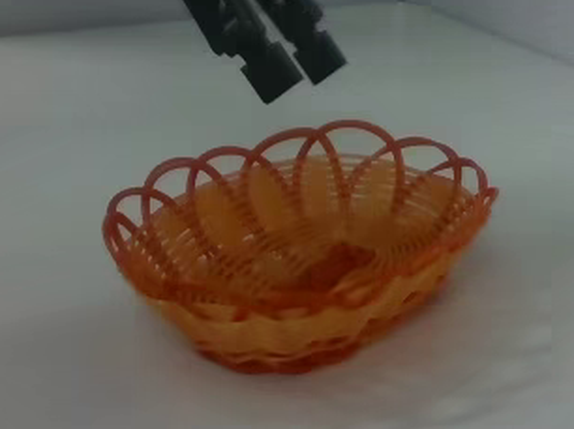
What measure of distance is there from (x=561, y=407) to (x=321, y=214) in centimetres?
13.3

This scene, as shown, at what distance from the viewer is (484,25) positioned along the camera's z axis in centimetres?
86.4

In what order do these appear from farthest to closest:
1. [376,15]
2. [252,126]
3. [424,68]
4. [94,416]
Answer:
[376,15]
[424,68]
[252,126]
[94,416]

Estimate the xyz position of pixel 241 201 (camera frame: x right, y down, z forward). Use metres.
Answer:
(-0.019, -0.005, 0.462)

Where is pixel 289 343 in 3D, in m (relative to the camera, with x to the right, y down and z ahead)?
(0.001, 0.044, 0.383)

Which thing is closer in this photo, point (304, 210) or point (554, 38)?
point (304, 210)

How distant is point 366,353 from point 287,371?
1.33 inches

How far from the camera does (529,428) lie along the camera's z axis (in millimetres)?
371

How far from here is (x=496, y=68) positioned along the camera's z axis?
0.777m

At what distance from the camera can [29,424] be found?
0.377 m

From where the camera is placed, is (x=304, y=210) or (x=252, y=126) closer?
(x=304, y=210)

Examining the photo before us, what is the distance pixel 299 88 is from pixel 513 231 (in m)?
0.242

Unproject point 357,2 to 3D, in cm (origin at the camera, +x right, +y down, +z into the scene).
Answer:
(5.9, -17.8, 95.2)

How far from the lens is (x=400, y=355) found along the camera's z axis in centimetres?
41.6

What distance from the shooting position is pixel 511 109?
2.267 feet

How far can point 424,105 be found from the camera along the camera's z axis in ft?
2.292

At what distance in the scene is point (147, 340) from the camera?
42.8cm

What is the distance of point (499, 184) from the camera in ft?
1.882

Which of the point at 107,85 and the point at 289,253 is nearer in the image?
the point at 289,253

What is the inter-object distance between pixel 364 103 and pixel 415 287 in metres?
0.300

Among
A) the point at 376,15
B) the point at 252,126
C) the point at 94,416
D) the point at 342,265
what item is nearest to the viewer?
the point at 94,416

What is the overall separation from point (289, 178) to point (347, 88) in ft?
0.864
